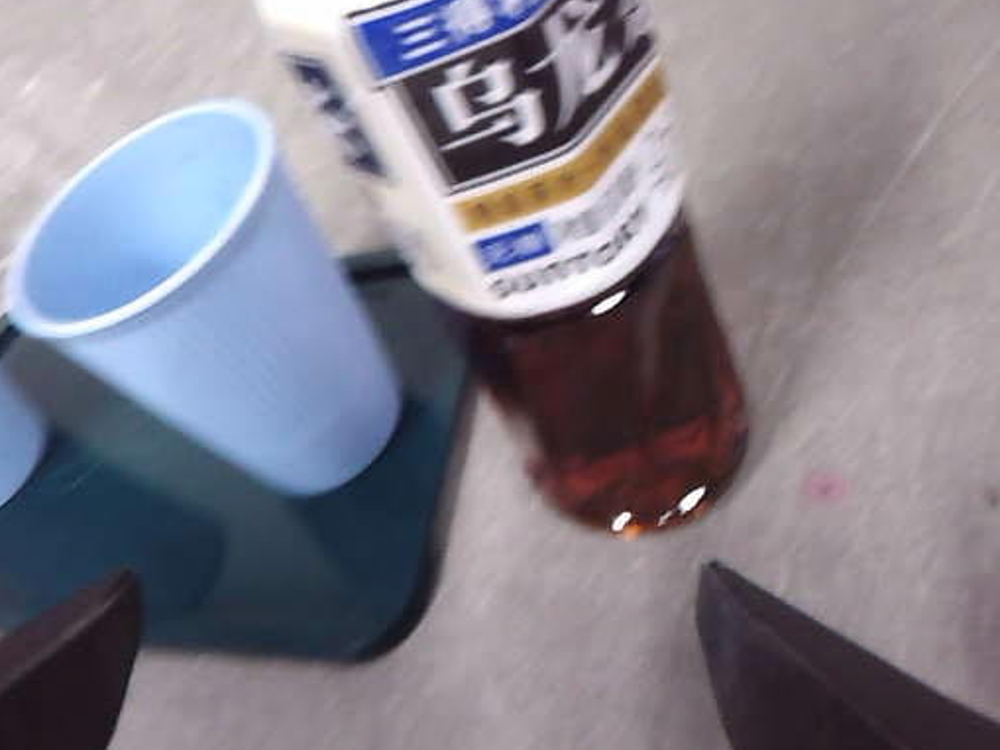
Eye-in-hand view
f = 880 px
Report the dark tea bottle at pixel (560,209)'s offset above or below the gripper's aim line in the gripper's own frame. Go 4.4 centimeters up.
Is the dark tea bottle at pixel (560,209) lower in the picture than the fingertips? No.
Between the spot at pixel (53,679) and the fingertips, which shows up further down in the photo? The spot at pixel (53,679) is further down in the photo.
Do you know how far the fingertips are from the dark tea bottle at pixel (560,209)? Distance is 7.3 centimeters.
